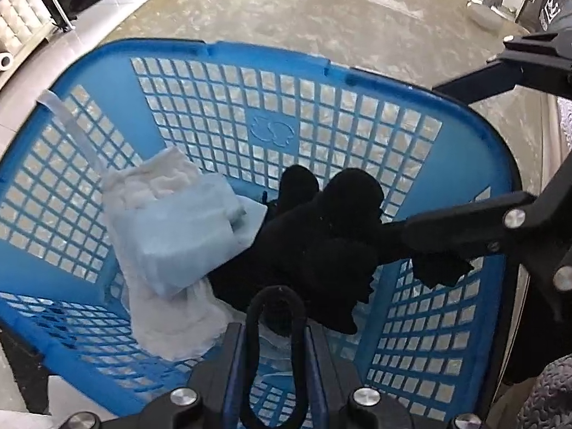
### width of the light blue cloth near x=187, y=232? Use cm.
7 centimetres.

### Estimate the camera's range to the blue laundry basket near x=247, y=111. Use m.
0.19 metres.

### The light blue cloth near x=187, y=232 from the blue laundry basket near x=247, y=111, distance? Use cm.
8 centimetres.

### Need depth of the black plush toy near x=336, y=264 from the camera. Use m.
0.14 metres.

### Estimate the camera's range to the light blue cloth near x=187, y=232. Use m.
0.18 metres.

